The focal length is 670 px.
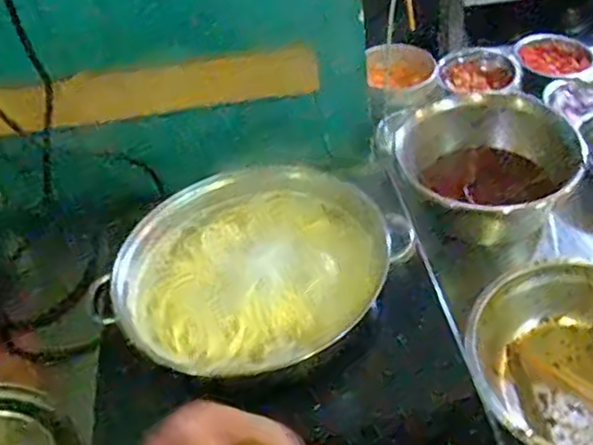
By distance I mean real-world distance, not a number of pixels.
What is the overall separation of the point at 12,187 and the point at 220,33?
345 mm

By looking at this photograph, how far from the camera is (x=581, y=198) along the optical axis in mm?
918

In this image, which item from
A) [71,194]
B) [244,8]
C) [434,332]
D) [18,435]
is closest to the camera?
[434,332]

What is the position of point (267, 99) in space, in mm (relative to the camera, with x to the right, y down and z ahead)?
(-37, -176, 955)

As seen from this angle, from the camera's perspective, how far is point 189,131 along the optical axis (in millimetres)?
982

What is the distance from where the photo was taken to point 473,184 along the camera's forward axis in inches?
38.50

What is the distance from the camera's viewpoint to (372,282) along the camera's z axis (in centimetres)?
67.6

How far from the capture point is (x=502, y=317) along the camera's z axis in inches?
30.23

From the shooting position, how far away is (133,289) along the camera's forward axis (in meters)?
0.720

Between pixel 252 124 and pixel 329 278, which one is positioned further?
pixel 252 124

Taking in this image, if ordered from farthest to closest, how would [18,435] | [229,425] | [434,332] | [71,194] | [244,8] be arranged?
[71,194], [244,8], [18,435], [434,332], [229,425]

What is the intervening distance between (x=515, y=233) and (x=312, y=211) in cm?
32.8

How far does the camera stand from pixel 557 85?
47.79 inches

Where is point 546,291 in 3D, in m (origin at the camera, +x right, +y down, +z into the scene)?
(0.298, 0.083, 0.768)

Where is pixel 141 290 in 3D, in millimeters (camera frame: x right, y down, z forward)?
(-152, 66, 721)

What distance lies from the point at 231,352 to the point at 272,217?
18.2 centimetres

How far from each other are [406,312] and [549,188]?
0.395m

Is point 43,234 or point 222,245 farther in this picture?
point 43,234

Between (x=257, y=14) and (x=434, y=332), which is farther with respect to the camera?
(x=257, y=14)

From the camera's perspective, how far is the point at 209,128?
3.217 feet

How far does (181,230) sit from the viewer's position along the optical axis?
29.87 inches

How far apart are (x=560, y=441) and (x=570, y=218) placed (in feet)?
1.141

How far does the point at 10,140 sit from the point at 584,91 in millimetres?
959
